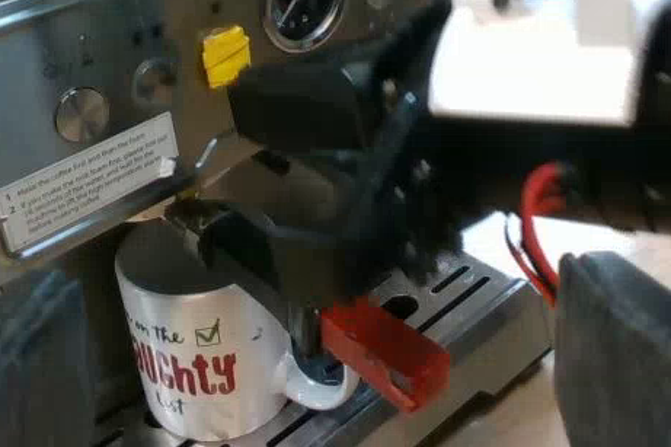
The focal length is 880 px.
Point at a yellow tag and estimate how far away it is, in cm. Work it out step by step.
Pixel: (226, 47)
Edges: (220, 29), (233, 80)
Size in pixels = sqrt((233 - 220)^2 + (80 - 29)^2) = 53 px
Actual size: about 2.1 cm
Distance = focal length * actual size / size in pixels = 880 * 2.1 / 53 = 34.9 cm
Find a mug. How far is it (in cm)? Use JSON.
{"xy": [220, 372], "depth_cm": 43.2}
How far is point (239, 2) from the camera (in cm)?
33.2
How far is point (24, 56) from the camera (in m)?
0.279
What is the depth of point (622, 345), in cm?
9.7
